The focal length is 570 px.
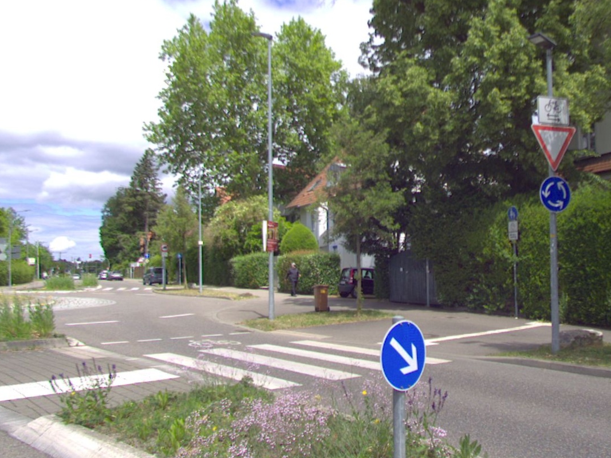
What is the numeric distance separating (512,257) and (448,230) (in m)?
3.08

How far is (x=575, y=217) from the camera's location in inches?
559

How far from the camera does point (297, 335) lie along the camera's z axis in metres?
13.3

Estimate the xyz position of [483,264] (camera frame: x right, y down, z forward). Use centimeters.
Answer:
(556, 106, 1730)

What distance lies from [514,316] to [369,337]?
20.5ft

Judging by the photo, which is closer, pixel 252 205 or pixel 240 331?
pixel 240 331

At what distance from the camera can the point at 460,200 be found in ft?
62.7

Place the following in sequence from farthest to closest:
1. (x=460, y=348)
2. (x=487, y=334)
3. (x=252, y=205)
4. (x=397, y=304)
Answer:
(x=252, y=205)
(x=397, y=304)
(x=487, y=334)
(x=460, y=348)

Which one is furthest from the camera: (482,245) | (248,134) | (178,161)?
(178,161)

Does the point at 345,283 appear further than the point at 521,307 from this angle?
Yes

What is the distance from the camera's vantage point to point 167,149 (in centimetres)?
5185

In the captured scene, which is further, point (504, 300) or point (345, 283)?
point (345, 283)

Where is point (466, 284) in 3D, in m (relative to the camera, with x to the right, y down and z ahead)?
(5.28, 1.75, 18.19)

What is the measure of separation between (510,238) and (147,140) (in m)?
40.9

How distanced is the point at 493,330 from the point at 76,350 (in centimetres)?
914

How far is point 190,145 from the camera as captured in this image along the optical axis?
5073 centimetres

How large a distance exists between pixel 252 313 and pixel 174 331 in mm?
5844

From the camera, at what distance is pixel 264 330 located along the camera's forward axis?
47.1ft

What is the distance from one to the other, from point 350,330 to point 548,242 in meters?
5.92

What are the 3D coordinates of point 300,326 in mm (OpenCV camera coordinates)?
(-97, 2467, 14918)

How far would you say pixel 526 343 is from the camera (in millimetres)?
11153

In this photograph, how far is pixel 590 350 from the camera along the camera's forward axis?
383 inches

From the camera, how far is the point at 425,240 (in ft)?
63.7
